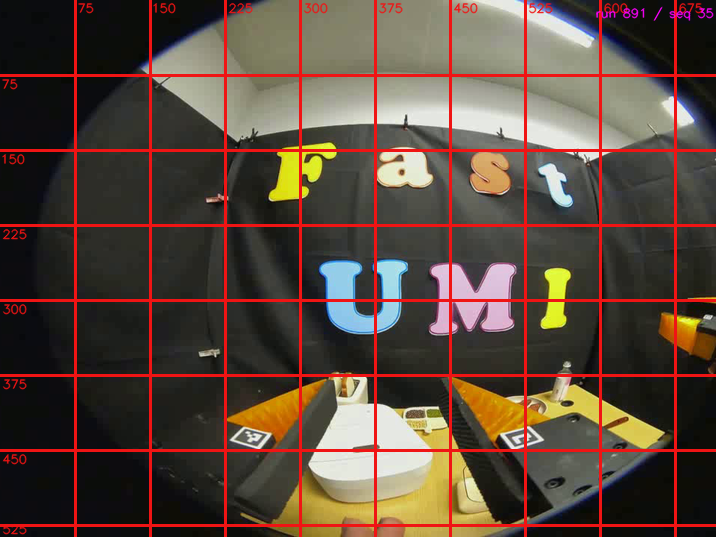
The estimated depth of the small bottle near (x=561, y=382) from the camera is 519 millimetres.
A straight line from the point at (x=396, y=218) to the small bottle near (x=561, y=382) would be 966 millimetres long.
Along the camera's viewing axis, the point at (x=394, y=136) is 927 millimetres out.
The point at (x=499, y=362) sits 759 millimetres from the camera.
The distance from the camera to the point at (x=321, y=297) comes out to 885 millimetres.
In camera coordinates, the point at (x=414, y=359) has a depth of 811 millimetres.
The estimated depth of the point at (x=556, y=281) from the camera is 758 millimetres.
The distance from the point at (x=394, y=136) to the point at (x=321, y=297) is 862 millimetres.
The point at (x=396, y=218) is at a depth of 881 millimetres.
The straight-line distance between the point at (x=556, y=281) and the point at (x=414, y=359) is 717 millimetres.
